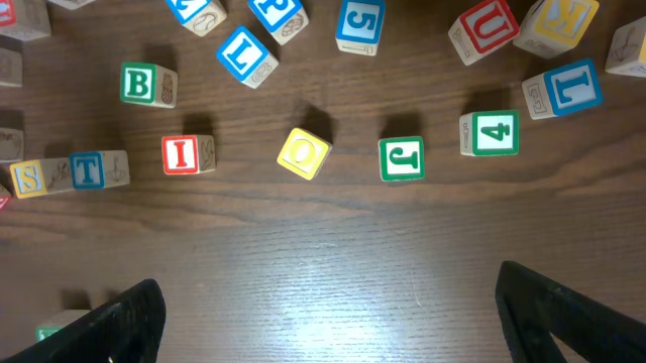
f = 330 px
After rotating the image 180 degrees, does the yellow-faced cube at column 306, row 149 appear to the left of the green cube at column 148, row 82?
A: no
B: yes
B
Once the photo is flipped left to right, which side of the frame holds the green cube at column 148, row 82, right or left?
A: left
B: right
B
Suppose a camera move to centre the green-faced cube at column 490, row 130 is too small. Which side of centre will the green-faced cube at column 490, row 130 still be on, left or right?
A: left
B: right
B
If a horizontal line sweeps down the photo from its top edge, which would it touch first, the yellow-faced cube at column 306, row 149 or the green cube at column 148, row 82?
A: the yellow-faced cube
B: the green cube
B
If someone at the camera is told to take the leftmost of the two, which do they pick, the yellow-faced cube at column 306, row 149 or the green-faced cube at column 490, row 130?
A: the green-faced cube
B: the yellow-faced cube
B
